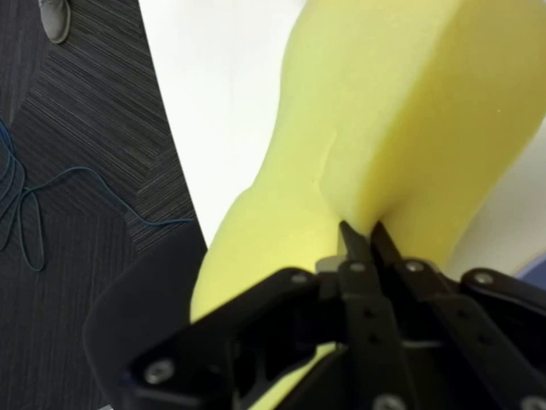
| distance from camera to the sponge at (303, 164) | 0.6 feet |
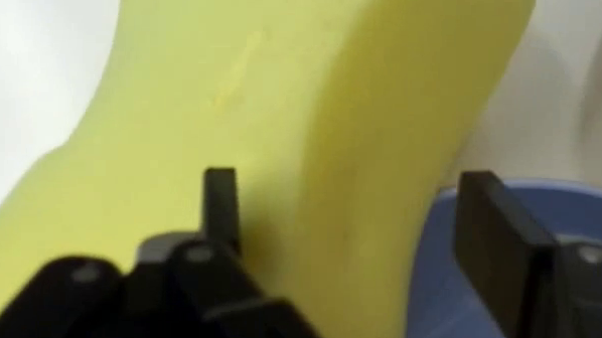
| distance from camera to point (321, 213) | 0.6 feet |
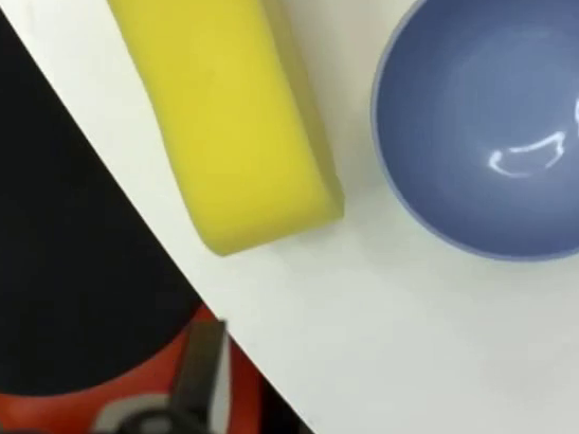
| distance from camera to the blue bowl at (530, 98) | 1.4 feet |
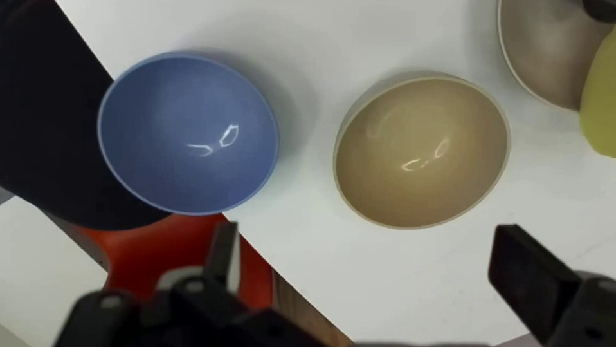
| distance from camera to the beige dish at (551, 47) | 1.4 feet |
